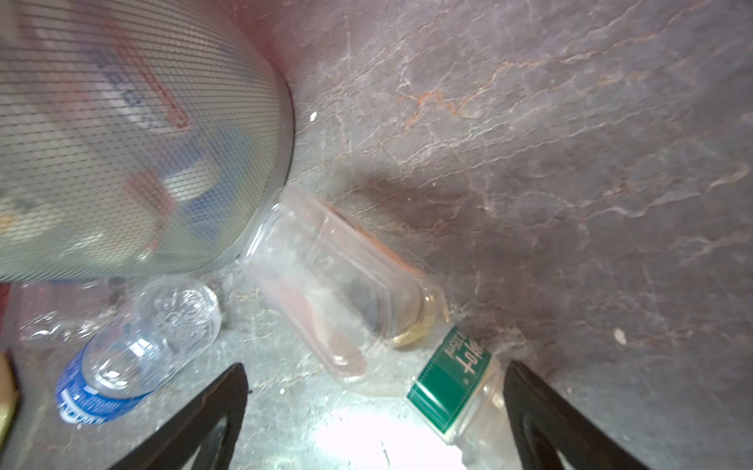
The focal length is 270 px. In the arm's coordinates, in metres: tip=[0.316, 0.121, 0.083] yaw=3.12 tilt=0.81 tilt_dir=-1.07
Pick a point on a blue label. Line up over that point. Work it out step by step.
Blue label: pixel (84, 407)
Going straight down, the gripper lands at: (424, 343)
Offset right in the picture ≈ -0.246 m
Offset up in the picture ≈ -0.050 m
Picture right, in the arm's axes = (cos(yaw), sin(yaw)) = (cos(3.12), sin(3.12)) = (-1.000, 0.022)
Picture up, in the arm's axes = (-sin(yaw), cos(yaw)) = (-0.022, -1.000)
Move = offset right × picture right + offset up × picture up = -0.246 × (-1.000, 0.022) + (-0.050) × (-0.022, -1.000) = (0.247, 0.045) m
Target = tip + move = (0.316, 0.121) + (0.247, 0.045) = (0.563, 0.166) m
Distance to move = √(0.247² + 0.045²) = 0.251 m
Lined up before moving (within 0.02 m)? 0.251 ≥ 0.02, so no
